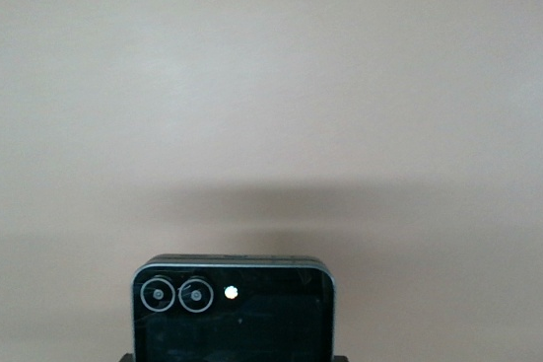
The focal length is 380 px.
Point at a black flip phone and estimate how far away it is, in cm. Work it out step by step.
Position in the image: (233, 329)
Opposite edges: (135, 356), (332, 356)
Size in pixels = 332 - 135 = 197 px
Physical size ≈ 7.3 cm
Distance = focal length · physical size / size in pixels = 380 · 7.3 / 197 = 14.1 cm
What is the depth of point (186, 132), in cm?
29.0
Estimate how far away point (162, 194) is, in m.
0.300
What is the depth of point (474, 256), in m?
0.322
